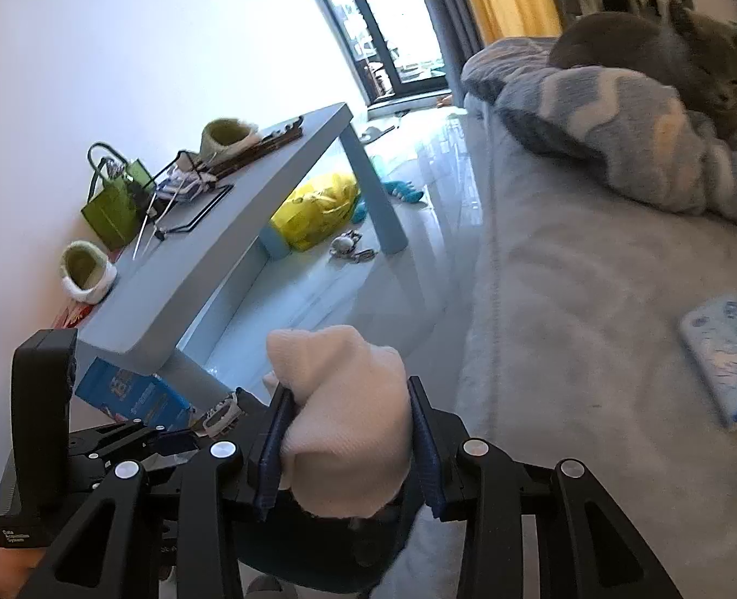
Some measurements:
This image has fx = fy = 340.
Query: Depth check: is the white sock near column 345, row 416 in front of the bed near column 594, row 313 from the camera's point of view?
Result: yep
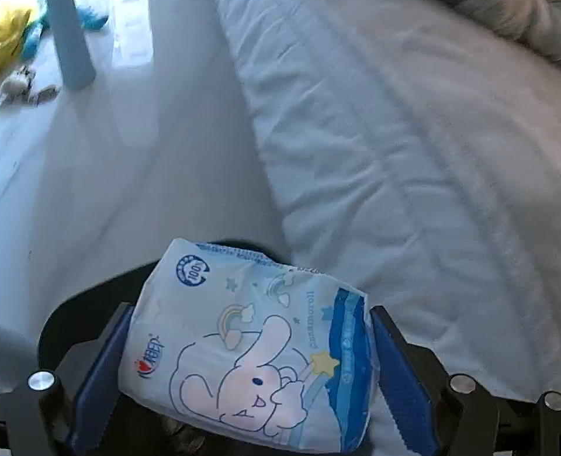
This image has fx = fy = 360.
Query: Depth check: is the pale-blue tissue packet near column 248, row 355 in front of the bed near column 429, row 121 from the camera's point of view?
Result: yep
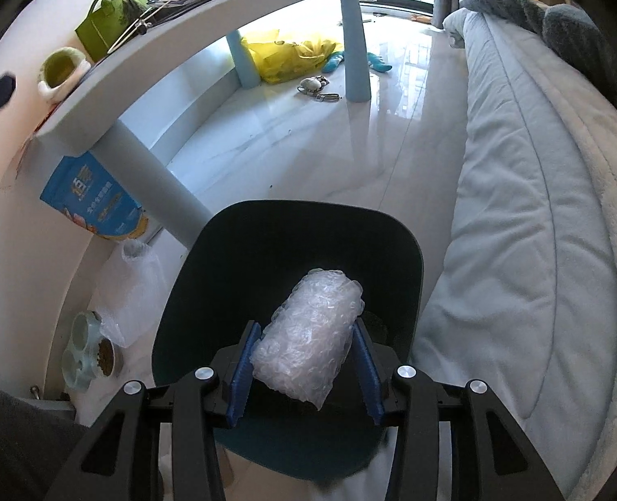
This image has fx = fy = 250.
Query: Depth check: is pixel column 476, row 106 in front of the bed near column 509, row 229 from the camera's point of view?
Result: nope
